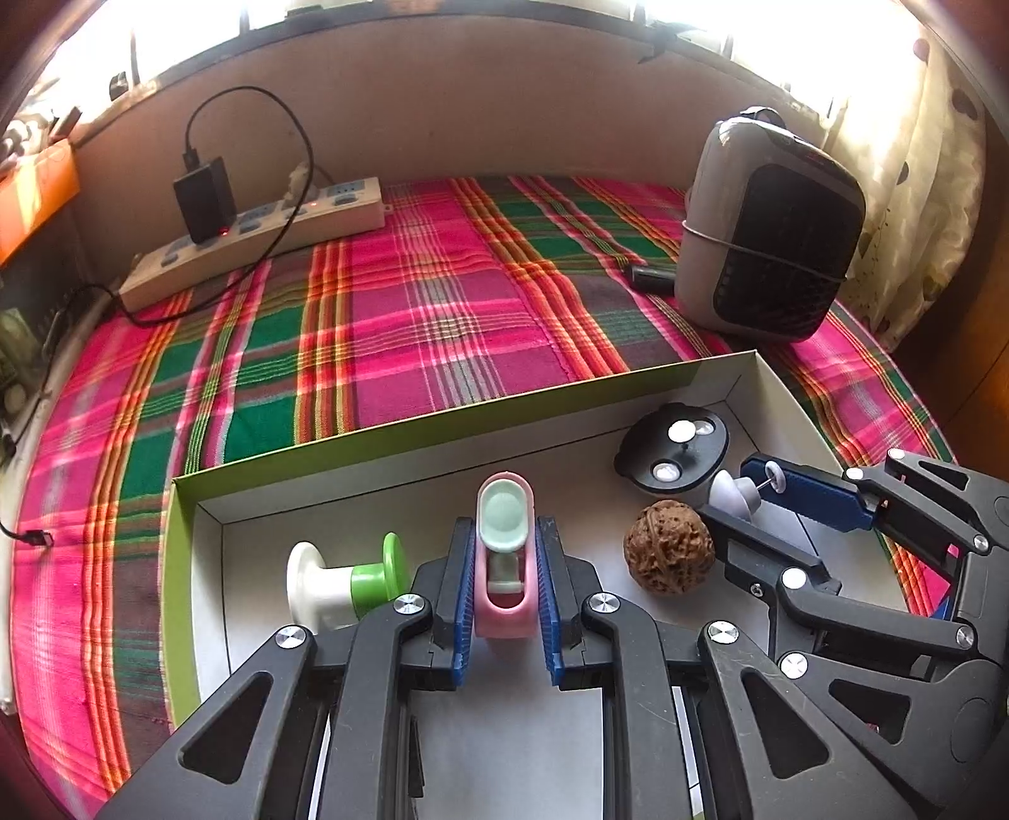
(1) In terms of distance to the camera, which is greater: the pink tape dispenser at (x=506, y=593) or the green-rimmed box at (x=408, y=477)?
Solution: the green-rimmed box
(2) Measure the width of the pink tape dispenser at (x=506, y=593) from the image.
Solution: 0.017 m
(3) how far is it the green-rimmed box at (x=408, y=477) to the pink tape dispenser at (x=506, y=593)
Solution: 0.056 m
